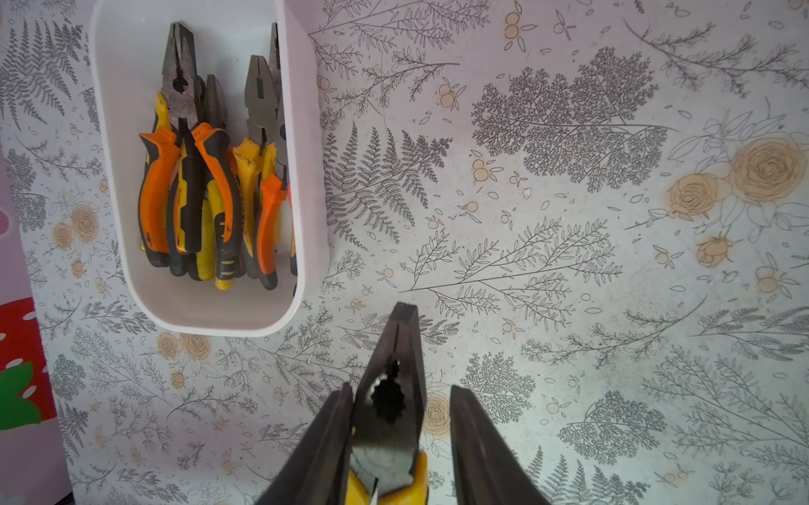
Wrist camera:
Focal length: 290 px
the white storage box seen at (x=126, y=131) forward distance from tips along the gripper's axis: 17.4 centimetres
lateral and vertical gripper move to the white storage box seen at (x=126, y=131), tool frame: 21.6 centimetres left, 6.4 centimetres up
